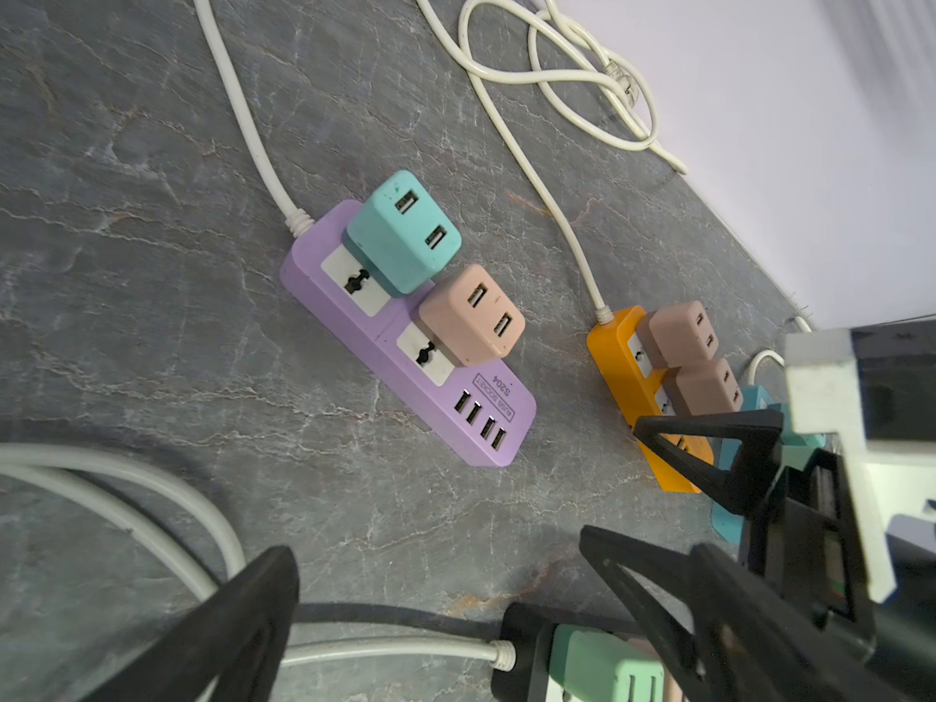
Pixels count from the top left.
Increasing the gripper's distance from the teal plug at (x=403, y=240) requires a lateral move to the right.
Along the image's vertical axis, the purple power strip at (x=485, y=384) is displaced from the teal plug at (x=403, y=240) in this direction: down.
